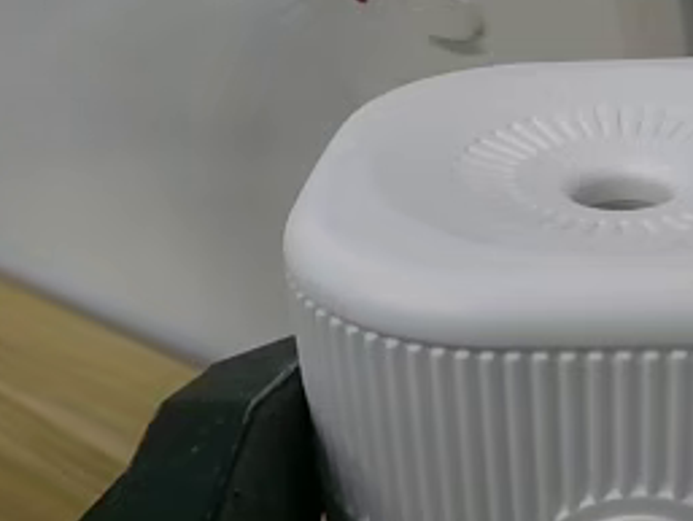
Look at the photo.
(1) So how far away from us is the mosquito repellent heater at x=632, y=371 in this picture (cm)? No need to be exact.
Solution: 7 centimeters
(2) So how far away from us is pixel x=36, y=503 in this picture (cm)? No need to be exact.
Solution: 45 centimeters
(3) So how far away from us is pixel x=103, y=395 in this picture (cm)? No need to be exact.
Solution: 49 centimeters
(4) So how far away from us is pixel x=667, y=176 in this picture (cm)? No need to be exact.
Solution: 9 centimeters
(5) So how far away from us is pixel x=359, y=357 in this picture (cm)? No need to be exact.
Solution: 8 centimeters
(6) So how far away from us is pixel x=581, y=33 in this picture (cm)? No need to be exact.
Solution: 20 centimeters
